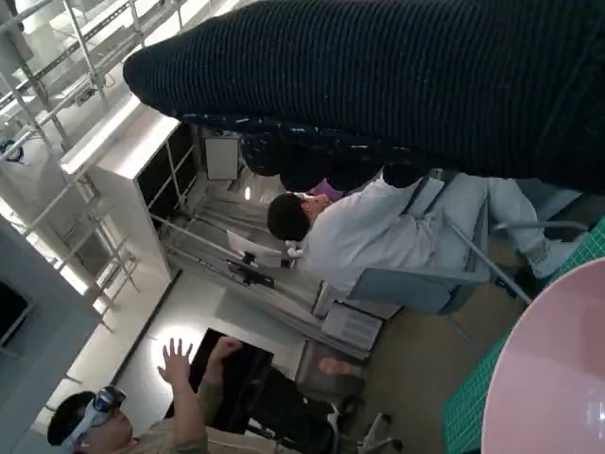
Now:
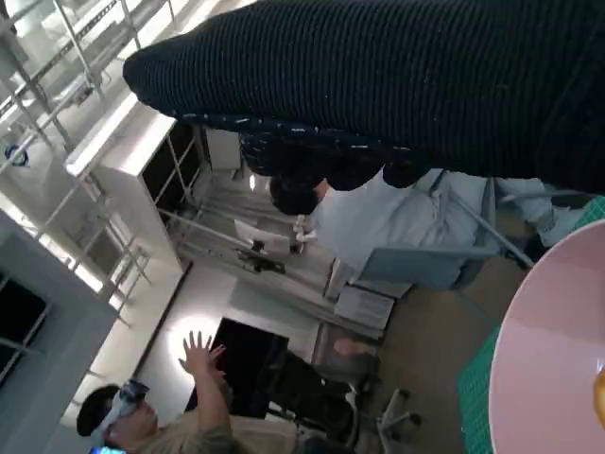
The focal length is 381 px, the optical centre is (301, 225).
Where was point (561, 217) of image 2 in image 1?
[552, 249]
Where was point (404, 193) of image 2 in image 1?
[398, 214]
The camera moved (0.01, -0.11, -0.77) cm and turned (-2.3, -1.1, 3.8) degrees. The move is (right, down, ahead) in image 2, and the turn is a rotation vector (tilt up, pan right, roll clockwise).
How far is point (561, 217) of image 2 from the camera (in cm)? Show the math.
Same point in image 1: (552, 249)
Lens distortion: small
Without the rotation = (552, 249) rotated by (2.3, 1.1, -3.8) degrees = (563, 217)
Shift in x = 563 − 561 = 2 px, too small to triangulate
Depth ≈ 138.9 cm
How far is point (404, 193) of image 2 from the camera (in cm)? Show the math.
Same point in image 1: (398, 214)
Lens distortion: small
Without the rotation = (398, 214) rotated by (2.3, 1.1, -3.8) degrees = (405, 192)
Shift in x = 405 − 404 = 1 px, too small to triangulate
Depth ≈ 134.5 cm
